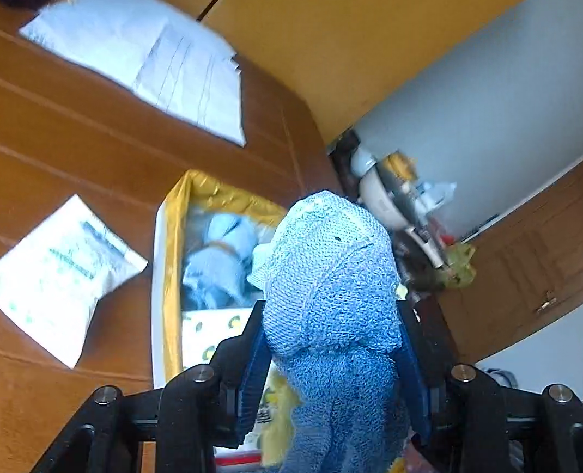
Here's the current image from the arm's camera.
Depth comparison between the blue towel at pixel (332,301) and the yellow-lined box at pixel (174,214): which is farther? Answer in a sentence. Of the blue towel at pixel (332,301) and the yellow-lined box at pixel (174,214), the more distant from the viewpoint is the yellow-lined box.
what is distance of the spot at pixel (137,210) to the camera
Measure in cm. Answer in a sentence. The estimated depth of the spot at pixel (137,210) from the camera is 23.1cm.
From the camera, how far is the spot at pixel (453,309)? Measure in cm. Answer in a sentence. In camera coordinates, the spot at pixel (453,309) has a depth of 255.0cm.
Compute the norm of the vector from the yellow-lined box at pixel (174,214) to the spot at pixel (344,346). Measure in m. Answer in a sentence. From the yellow-lined box at pixel (174,214) to the spot at pixel (344,346) it is 0.128m.
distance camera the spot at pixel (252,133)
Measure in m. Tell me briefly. The depth of the spot at pixel (252,133) is 0.419m.
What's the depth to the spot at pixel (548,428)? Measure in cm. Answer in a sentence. The range from the camera to the spot at pixel (548,428) is 5.0cm.
